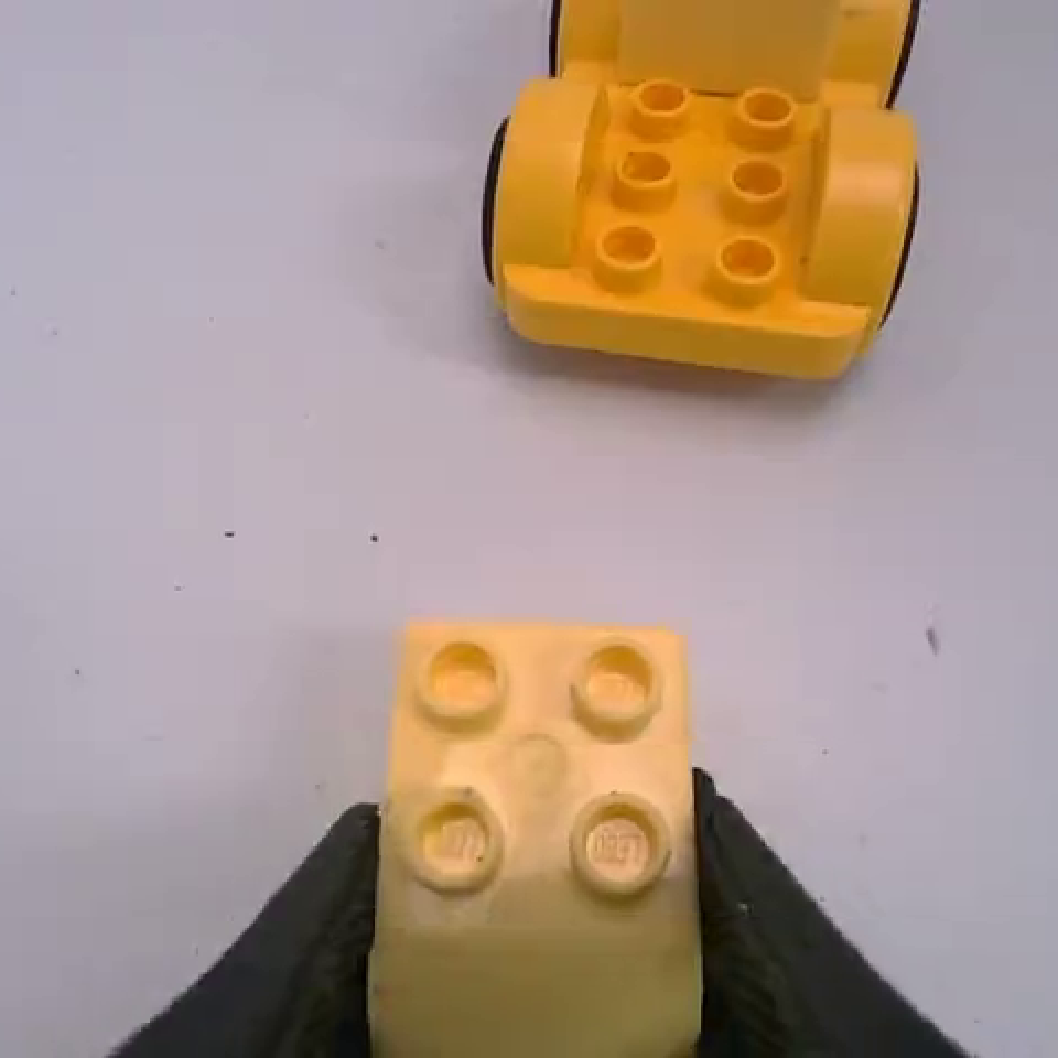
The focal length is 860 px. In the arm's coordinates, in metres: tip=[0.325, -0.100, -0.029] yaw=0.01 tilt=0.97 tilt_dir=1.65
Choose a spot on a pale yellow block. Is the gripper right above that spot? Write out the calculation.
Pale yellow block: pixel (538, 838)
Going straight down, the gripper lands at: (539, 849)
Error right in the picture ≈ 0.001 m
Error up in the picture ≈ -0.001 m
Picture right, in the arm's axes = (cos(yaw), sin(yaw)) = (cos(0.01), sin(0.01)) = (1.000, 0.010)
Picture up, in the arm's axes = (-sin(yaw), cos(yaw)) = (-0.010, 1.000)
Move = error right × picture right + error up × picture up = 0.001 × (1.000, 0.010) + (-0.001) × (-0.010, 1.000) = (0.001, -0.001) m
Goal = tip + move = (0.325, -0.100) + (0.001, -0.001) = (0.326, -0.101) m
Distance to move = √(0.001² + (-0.001)²) = 0.001 m
Lined up (within 0.02 m)? 0.001 < 0.02, so yes
